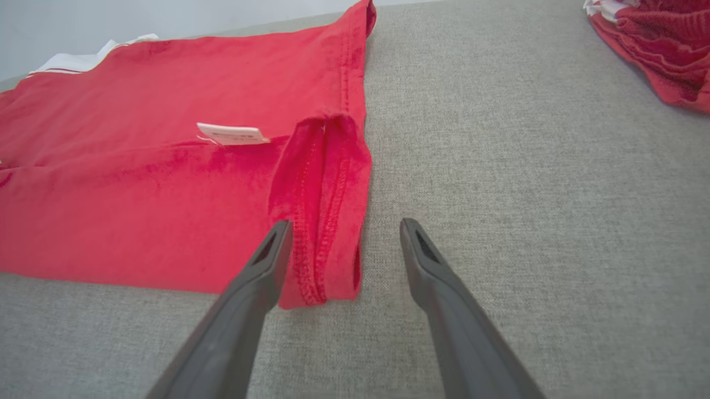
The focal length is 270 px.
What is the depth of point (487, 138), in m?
0.151
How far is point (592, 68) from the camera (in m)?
0.177
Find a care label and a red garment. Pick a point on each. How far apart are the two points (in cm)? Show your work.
Care label: at (228, 134), depth ≈ 14.8 cm
Red garment: at (141, 206), depth ≈ 15.9 cm
Gap in the image plane ≈ 6.9 cm
Depth gap = 15.9 - 14.8 = 1.1 cm
Total distance = √(gap in the image plane² + depth gap²) = √(6.9² + 1.1²) = 7.0 cm
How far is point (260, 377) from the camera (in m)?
0.105
